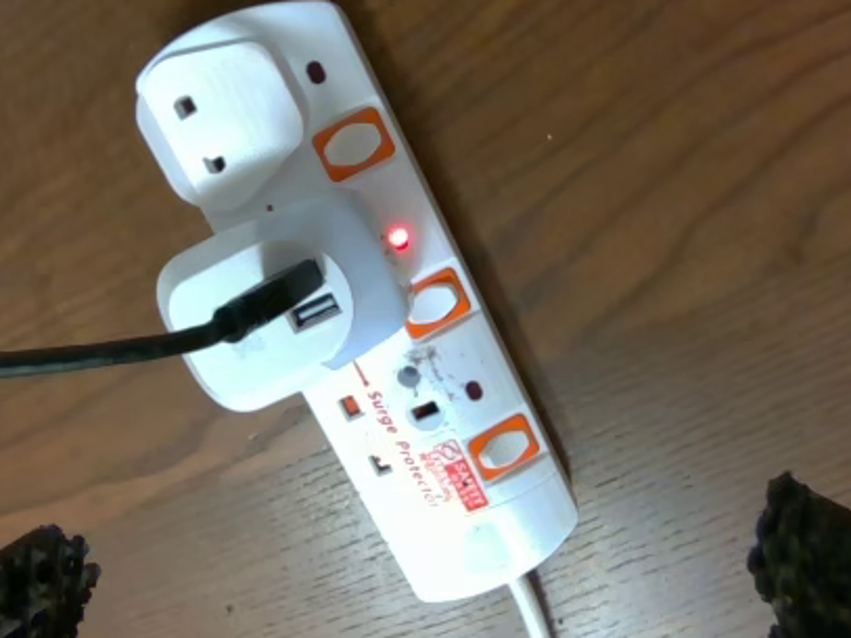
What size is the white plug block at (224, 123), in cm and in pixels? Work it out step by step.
Physical size ≈ 4.3 cm
Edges: (185, 52), (258, 186)
Size in pixels = √((258 - 185)² + (186 - 52)²) = 153 px
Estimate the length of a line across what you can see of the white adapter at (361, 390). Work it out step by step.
Physical size ≈ 20.4 cm
Edges: (188, 31), (461, 596)
Size in pixels = √((461 - 188)² + (596 - 31)²) = 627 px
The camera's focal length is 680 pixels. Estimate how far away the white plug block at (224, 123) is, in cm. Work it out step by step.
Distance from the camera = focal length · physical size / size in pixels = 680 · 4.3 / 153 = 19.1 cm
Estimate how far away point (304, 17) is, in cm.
19.5
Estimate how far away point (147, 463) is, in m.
0.273
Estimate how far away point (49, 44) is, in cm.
23.1
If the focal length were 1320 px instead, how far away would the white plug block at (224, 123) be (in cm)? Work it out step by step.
Distance from the camera = focal length · physical size / size in pixels = 1320 · 4.3 / 153 = 37.1 cm
